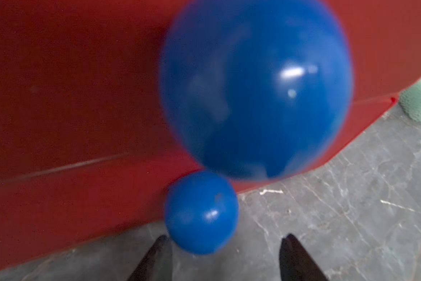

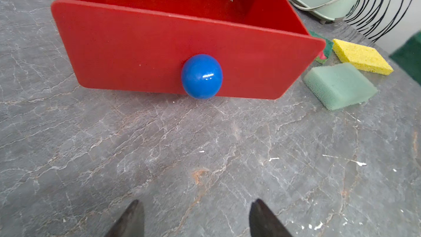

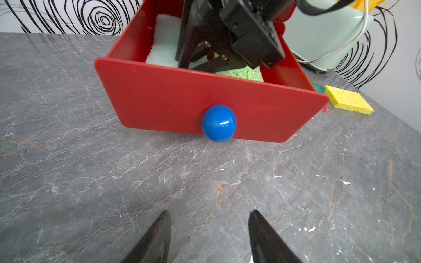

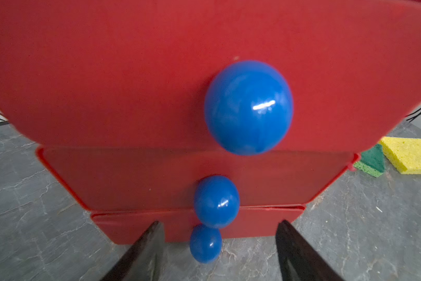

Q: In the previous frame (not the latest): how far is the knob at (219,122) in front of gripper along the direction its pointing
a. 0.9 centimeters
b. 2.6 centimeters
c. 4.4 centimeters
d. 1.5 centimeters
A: c
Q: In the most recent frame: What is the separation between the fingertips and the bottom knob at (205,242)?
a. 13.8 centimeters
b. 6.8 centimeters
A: b
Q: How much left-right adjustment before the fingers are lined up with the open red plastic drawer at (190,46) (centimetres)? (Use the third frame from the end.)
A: left: 0.4 centimeters
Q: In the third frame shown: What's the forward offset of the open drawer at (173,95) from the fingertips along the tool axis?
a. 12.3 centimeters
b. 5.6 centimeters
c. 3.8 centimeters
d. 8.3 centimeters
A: b
